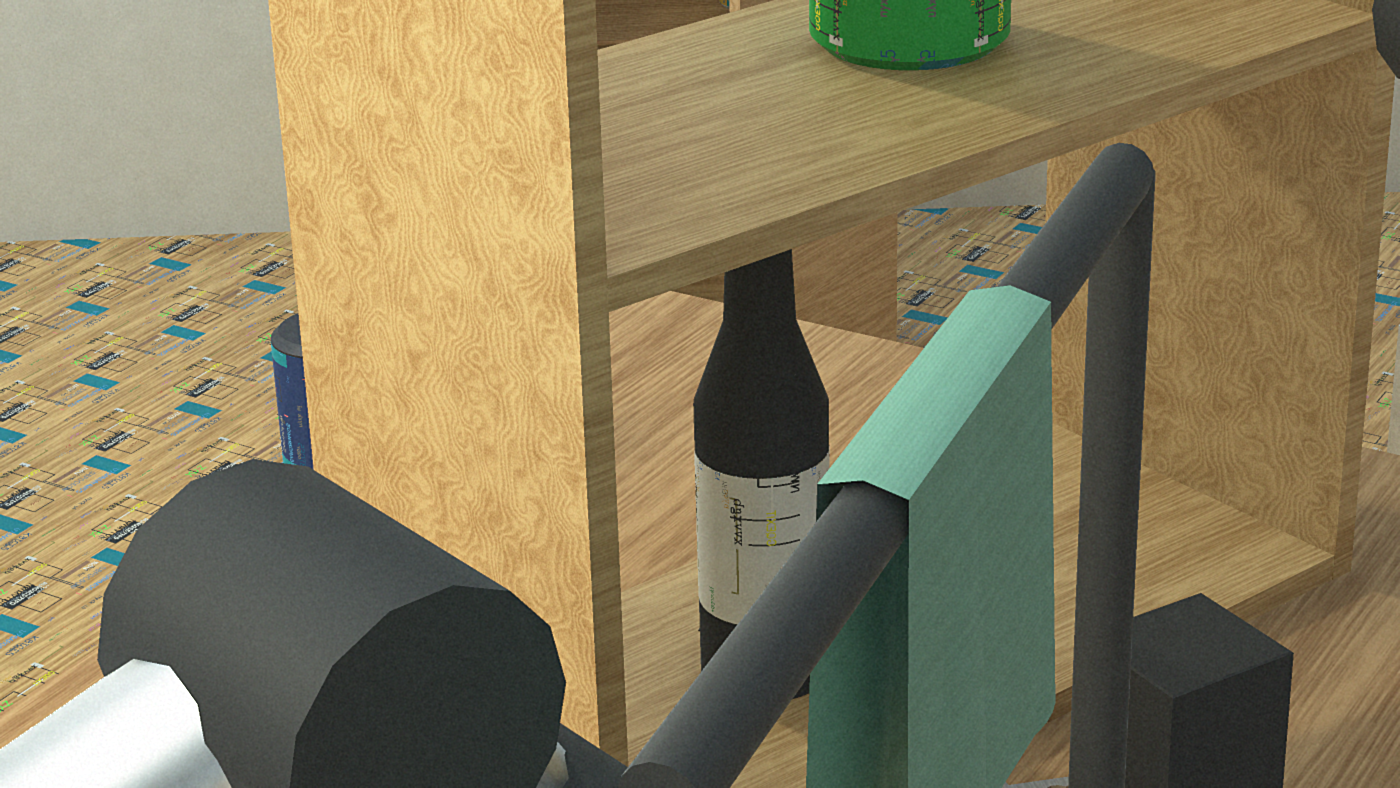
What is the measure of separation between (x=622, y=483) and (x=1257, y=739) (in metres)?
0.443

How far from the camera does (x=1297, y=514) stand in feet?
4.551

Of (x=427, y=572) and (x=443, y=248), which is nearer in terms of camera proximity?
(x=427, y=572)

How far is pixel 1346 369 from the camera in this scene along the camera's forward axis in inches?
52.47

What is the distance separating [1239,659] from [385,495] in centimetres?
36.0

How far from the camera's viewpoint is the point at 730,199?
3.536 ft

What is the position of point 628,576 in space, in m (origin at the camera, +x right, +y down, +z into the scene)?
(-0.036, 0.092, 1.402)

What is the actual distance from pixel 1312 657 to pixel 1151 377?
7.48 inches

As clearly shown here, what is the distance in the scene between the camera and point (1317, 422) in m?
1.358

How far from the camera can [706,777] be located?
616mm

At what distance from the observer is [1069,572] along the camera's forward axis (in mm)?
1367

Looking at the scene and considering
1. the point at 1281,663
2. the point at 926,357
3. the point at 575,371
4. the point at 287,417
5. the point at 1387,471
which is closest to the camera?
the point at 926,357

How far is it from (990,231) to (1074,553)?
2491mm

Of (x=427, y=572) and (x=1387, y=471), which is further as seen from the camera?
(x=1387, y=471)

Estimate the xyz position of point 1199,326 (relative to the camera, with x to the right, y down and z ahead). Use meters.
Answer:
(0.251, -0.034, 1.402)

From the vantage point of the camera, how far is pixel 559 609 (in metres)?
1.084

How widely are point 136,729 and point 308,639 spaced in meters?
0.072

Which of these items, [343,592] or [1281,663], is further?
[1281,663]

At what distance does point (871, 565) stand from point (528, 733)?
201 millimetres

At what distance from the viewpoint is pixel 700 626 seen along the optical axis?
50.39 inches

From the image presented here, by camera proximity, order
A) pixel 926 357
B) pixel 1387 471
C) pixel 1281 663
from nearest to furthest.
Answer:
pixel 926 357
pixel 1281 663
pixel 1387 471

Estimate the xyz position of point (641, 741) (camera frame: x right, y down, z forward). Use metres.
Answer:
(-0.026, 0.154, 1.242)

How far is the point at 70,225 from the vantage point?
389.5 centimetres
